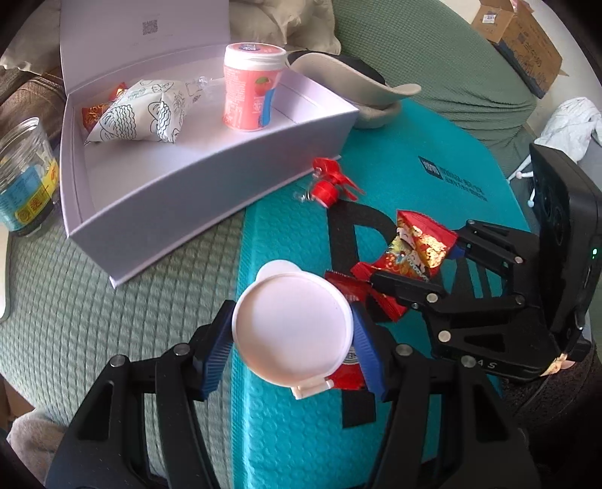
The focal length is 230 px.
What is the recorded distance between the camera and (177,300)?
125 mm

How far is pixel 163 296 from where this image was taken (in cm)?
12.4

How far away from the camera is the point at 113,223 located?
84 mm

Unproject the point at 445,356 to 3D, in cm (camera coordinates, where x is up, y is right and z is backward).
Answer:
(-5.9, 7.8, -9.0)

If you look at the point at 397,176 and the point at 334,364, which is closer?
the point at 334,364

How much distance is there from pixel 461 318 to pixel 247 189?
158 mm

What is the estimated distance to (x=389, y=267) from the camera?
15.2 centimetres

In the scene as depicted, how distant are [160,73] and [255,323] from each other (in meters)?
0.298

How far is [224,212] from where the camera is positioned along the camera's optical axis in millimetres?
154

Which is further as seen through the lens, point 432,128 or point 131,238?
point 432,128

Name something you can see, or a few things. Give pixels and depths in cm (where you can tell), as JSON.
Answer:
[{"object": "teal mat", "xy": [433, 158], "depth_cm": 30.4}, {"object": "glass jar", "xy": [25, 173]}, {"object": "white-lidded tub", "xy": [292, 331], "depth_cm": 10.6}]

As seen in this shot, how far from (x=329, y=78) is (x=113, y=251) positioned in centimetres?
24.9

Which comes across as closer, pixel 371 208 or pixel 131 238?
pixel 131 238

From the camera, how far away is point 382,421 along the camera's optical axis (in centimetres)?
11.2

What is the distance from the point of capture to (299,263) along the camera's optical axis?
0.513ft

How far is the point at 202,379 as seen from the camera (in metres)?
0.066

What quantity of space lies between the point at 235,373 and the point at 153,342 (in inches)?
2.07

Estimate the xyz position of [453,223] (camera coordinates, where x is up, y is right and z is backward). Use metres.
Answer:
(0.023, 0.197, -0.235)
